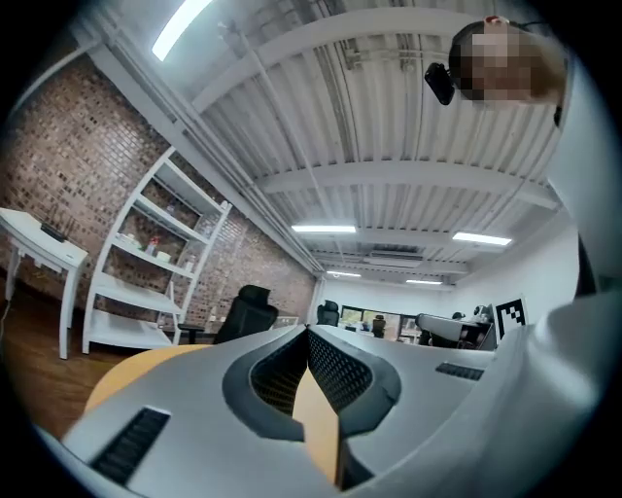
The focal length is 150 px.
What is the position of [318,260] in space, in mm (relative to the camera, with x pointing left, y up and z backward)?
(-212, -432, -5654)

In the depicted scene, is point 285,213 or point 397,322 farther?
point 397,322

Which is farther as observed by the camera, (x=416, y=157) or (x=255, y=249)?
(x=255, y=249)

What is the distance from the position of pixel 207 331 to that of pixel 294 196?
311.7 cm

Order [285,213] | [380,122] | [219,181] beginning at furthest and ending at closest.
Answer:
[285,213] → [219,181] → [380,122]

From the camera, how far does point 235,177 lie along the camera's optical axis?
2.114 meters

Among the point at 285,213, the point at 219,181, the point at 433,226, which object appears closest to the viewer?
the point at 219,181

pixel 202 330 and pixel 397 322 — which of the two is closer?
pixel 202 330

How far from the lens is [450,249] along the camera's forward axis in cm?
325.0

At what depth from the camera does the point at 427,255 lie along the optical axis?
3.904 m

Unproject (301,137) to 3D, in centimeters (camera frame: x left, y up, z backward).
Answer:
(15.0, 152.0, -173.1)

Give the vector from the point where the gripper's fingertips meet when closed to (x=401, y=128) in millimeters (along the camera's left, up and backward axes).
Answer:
(-1011, 1431, -1148)

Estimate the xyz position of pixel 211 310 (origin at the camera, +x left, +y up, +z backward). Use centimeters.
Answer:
(182.3, -111.3, -223.9)

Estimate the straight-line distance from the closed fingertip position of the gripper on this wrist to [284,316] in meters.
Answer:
3.384

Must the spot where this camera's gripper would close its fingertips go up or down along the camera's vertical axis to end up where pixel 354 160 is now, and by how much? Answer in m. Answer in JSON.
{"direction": "up", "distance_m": 1.324}

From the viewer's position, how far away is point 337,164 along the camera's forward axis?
6.564 ft

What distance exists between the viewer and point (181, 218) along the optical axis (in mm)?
1679

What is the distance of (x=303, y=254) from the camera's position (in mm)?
4957

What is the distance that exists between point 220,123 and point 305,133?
136.2cm

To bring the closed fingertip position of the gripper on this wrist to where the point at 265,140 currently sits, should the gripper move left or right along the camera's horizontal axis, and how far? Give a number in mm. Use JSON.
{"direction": "left", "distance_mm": 709}

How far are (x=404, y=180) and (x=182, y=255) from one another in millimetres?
3228

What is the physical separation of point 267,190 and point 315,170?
0.934m

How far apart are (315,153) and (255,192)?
1.267 m

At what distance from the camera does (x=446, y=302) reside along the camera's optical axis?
13.925 feet

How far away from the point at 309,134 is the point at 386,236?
262.6 centimetres

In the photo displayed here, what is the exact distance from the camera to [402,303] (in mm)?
4886

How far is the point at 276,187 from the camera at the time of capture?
7.788ft
